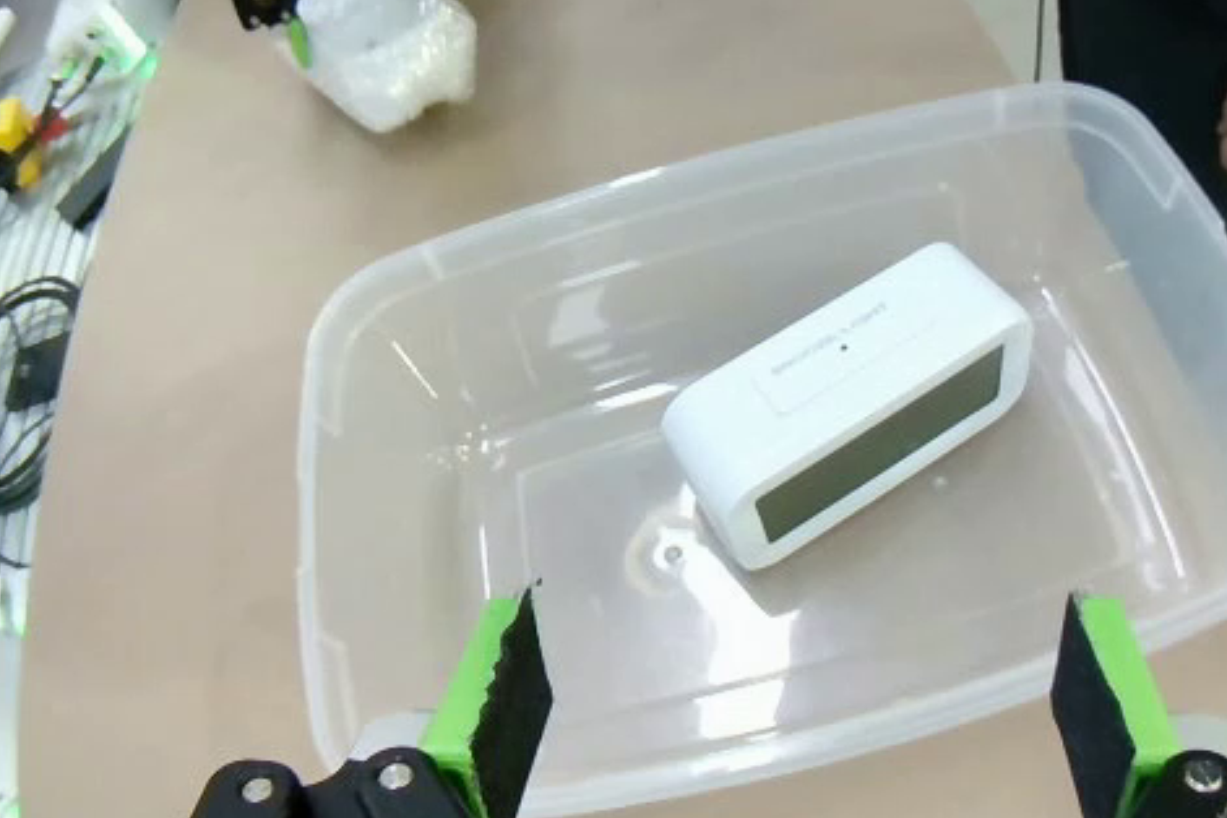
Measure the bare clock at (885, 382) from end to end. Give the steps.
True size: about 13.2 cm
Opposite edges: (697, 496), (1016, 304)
Size in the image = sqrt((1016 - 697)^2 + (496 - 304)^2) = 372 px
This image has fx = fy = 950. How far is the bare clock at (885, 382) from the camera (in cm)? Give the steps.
Depth = focal length * true size / size in the image = 950 * 13.2 / 372 = 33.7 cm
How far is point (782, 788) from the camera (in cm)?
31.7
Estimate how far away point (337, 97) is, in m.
0.49
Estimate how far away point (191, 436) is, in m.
0.44
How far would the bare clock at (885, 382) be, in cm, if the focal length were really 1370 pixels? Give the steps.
Depth = focal length * true size / size in the image = 1370 * 13.2 / 372 = 48.6 cm
